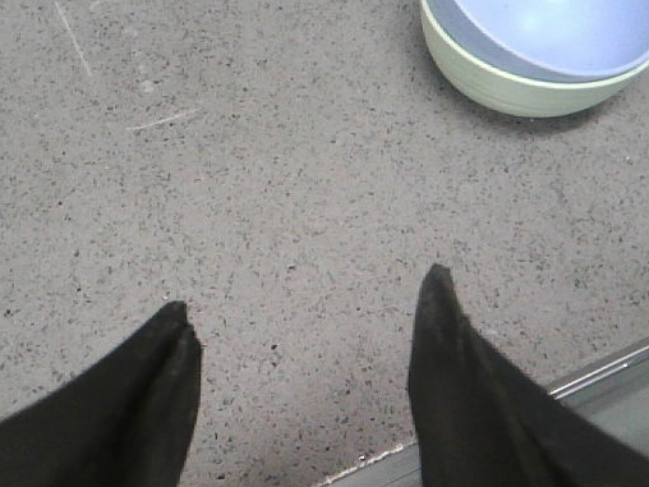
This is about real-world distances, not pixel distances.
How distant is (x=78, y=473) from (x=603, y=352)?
0.932 ft

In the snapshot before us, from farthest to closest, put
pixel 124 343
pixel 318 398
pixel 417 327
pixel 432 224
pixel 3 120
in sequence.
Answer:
pixel 3 120, pixel 432 224, pixel 318 398, pixel 417 327, pixel 124 343

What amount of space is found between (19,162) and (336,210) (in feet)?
0.575

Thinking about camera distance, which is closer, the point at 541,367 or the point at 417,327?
the point at 417,327

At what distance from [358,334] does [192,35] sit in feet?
0.718

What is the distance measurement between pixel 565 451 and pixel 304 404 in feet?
0.734

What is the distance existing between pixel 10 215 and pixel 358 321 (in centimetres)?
18.8

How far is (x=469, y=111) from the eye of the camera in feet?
1.205

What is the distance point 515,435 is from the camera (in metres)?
0.079

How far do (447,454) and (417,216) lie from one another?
23.9 cm

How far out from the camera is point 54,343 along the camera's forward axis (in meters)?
0.298

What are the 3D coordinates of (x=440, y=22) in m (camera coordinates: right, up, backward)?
(0.059, 0.113, -0.317)

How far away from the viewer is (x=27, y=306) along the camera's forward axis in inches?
12.03

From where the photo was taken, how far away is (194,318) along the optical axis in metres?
0.305

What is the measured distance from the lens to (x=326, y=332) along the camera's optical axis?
0.304 metres

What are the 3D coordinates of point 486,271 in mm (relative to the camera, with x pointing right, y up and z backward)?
(81, -14, -320)

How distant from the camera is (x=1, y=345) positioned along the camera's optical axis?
296 mm

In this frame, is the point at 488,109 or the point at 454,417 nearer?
the point at 454,417

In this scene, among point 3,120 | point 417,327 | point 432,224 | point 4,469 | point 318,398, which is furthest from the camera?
point 3,120

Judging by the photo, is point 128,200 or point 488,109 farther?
point 488,109

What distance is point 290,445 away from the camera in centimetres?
28.0

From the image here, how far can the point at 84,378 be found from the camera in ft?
0.279

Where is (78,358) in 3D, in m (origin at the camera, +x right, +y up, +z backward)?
(-0.114, -0.053, -0.294)
